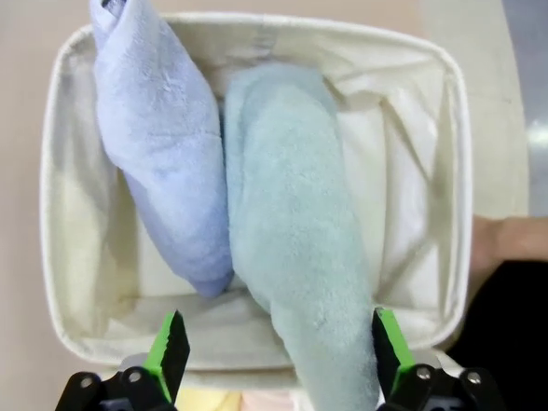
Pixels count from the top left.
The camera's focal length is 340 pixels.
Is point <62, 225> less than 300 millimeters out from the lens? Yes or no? yes
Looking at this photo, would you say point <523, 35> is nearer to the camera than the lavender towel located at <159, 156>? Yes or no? no
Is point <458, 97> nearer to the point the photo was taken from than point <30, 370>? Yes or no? yes
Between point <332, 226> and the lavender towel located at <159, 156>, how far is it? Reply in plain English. It comes to 108 millimeters.
